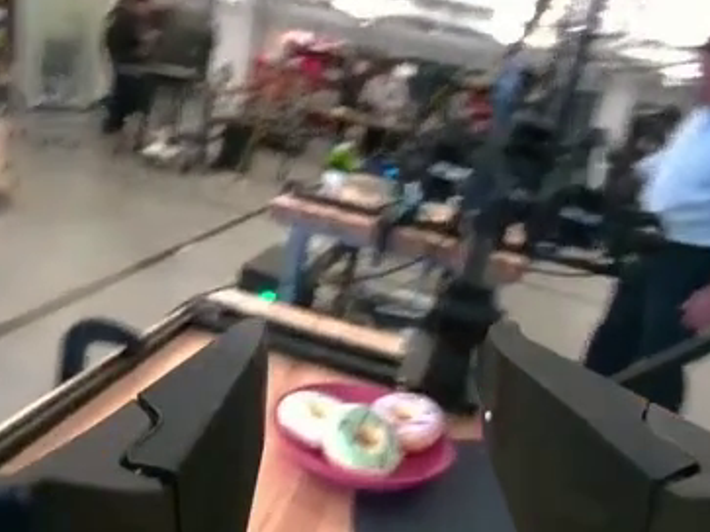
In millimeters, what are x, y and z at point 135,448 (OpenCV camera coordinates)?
(-21, 18, 61)

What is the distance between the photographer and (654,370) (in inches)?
31.38

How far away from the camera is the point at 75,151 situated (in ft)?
18.505

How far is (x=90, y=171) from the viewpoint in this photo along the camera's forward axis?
204.92 inches

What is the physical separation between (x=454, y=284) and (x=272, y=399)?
277 millimetres

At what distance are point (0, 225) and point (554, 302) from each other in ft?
11.076

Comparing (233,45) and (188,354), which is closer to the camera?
(188,354)

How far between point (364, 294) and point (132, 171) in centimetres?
331.0

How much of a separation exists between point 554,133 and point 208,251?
3573 millimetres

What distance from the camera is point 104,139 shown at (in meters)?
5.488

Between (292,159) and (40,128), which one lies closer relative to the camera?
(292,159)

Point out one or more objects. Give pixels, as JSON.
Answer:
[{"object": "person", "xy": [703, 208]}]

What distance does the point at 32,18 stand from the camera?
10.683 feet

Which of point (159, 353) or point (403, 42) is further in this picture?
point (403, 42)

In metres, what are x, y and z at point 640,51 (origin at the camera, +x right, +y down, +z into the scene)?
(1.620, -1.221, 3.623)

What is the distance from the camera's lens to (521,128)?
0.682m

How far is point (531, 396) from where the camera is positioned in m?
0.086

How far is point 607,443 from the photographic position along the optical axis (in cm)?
6.9
